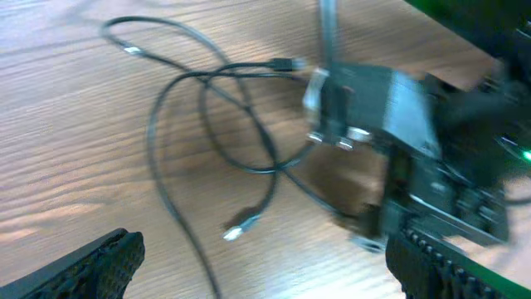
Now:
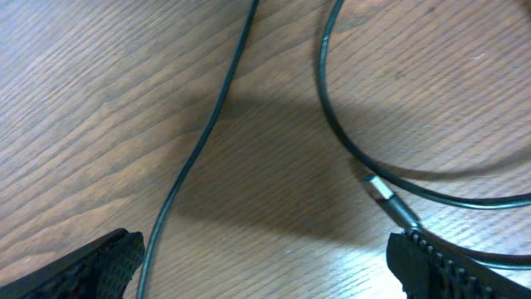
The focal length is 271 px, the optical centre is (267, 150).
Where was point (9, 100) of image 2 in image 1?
[98, 94]
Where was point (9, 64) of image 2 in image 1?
[106, 72]
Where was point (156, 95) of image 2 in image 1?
[211, 120]
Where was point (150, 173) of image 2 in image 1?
[195, 166]
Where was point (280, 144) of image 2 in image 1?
[282, 167]
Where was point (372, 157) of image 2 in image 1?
[331, 185]
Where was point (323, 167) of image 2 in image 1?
[304, 185]
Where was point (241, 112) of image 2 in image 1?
[262, 144]
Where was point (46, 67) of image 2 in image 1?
[134, 82]
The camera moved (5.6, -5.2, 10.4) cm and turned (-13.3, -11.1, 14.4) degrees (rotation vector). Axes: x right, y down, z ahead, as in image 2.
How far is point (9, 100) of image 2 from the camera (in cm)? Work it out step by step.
In image 1: (98, 94)
Lens distortion: small
Without the rotation = (98, 94) rotated by (13.3, 11.1, -14.4) degrees = (141, 71)
Shift in x = 141 - 9 = 132 px
Pixels from centre = 141 - 267 = -126 px
Depth = (focal length × move right - pixels from centre × move ahead) / shift = (271 × 5.6 - (-126) × 10.4) / 132 = (1517.6 - (-1310.4)) / 132 = 2828 / 132 = 21.4 cm
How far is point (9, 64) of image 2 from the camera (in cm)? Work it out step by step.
In image 1: (106, 72)
Lens distortion: small
Without the rotation = (106, 72) rotated by (13.3, 11.1, -14.4) degrees = (140, 47)
Shift in x = 140 - 9 = 131 px
Pixels from centre = 140 - 267 = -127 px
Depth = (focal length × move right - pixels from centre × move ahead) / shift = (271 × 5.6 - (-127) × 10.4) / 131 = (1517.6 - (-1320.8)) / 131 = 2838.4 / 131 = 21.7 cm
